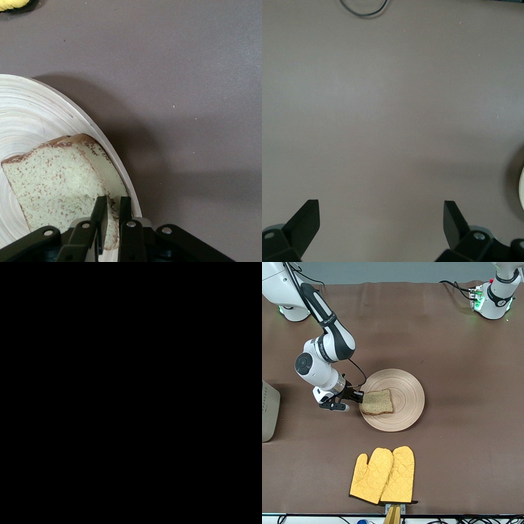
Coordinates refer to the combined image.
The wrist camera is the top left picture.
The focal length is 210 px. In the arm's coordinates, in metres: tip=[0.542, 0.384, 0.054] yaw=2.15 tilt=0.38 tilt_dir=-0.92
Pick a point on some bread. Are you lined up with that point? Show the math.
Bread: pixel (55, 186)
Going straight down, the gripper lands at: (134, 184)
Offset right in the image ≈ -0.045 m
Offset up in the image ≈ 0.016 m
Image right, in the arm's axes = (cos(yaw), sin(yaw)) = (cos(2.15), sin(2.15)) = (-0.547, 0.837)
Image up, in the arm's axes = (-sin(yaw), cos(yaw)) = (-0.837, -0.547)
Move = offset right × image right + offset up × image up = -0.045 × (-0.547, 0.837) + 0.016 × (-0.837, -0.547) = (0.011, -0.046) m
Target = tip + move = (0.542, 0.384) + (0.011, -0.046) = (0.553, 0.338) m
Distance to move = √(0.011² + (-0.046)²) = 0.047 m
Lined up (within 0.02 m)? 0.047 ≥ 0.02, so no
